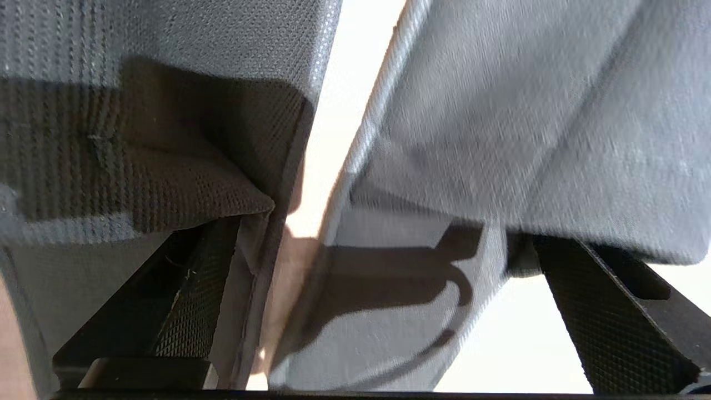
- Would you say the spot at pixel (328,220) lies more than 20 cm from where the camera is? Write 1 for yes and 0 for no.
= 0
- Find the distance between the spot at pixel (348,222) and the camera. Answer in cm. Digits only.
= 12.0
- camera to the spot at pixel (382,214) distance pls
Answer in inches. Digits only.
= 4.6
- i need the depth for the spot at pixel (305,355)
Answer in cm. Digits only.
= 13.8
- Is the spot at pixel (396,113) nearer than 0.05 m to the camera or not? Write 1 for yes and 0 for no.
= 0
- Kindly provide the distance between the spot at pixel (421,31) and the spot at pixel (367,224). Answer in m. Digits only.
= 0.062
